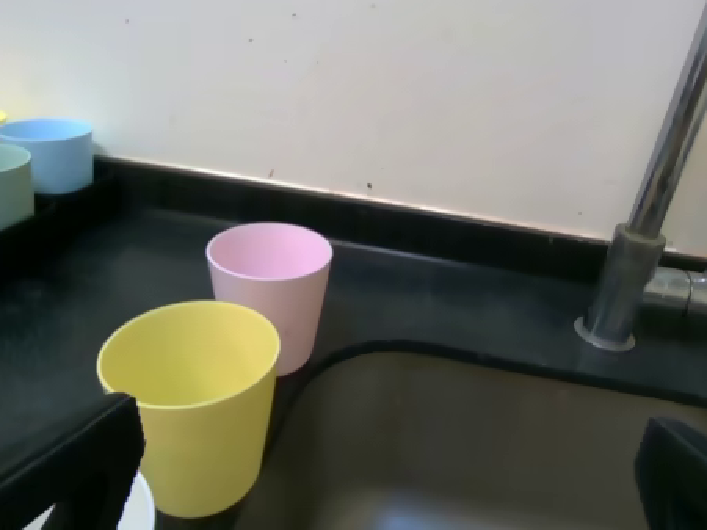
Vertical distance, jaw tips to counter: 16.0 cm.
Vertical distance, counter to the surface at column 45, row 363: 0.0 cm.
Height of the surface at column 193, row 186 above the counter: 3.6 cm.
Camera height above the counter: 23.6 cm.
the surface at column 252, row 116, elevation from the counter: 10.8 cm.
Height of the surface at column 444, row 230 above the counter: 3.2 cm.
